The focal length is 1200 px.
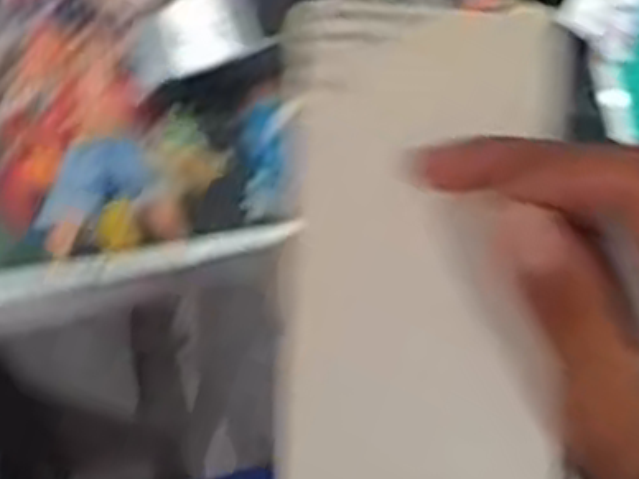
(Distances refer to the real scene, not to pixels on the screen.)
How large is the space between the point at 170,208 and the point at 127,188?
34 mm

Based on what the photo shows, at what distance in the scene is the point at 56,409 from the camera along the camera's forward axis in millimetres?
1128

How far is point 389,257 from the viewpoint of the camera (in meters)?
0.381

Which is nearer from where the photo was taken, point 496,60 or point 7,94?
point 496,60

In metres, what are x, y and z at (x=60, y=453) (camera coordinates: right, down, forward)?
(-0.240, 0.199, 1.132)

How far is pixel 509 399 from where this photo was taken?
1.233 feet

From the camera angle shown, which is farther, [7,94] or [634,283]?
[7,94]

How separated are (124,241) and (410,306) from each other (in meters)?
0.480

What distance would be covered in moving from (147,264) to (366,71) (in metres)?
0.460

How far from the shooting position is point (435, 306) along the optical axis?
381 mm

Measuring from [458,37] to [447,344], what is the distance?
0.099 m

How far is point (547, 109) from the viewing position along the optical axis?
39.1 cm

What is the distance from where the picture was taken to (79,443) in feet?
3.744

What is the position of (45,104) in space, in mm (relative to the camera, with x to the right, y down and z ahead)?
(-190, -94, 857)

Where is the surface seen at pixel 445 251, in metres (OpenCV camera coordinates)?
(0.040, 0.004, 0.382)

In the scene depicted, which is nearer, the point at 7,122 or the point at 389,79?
the point at 389,79

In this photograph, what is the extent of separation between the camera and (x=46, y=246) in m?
0.838

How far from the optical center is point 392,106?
383mm

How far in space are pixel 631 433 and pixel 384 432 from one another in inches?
3.03

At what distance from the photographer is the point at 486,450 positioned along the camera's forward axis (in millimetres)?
373

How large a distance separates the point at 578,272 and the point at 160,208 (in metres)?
0.518
